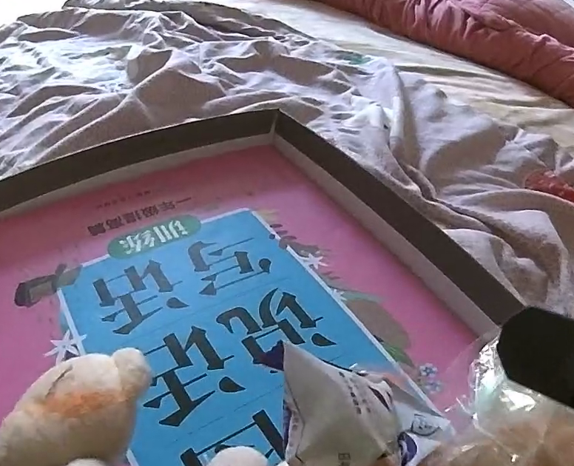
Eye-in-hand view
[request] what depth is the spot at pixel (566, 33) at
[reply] Maybe 663 mm.
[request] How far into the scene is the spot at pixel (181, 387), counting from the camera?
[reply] Somewhere near 161 mm.
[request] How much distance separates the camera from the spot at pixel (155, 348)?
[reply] I'd estimate 174 mm.
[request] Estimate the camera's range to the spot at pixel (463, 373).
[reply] Depth: 180 mm.
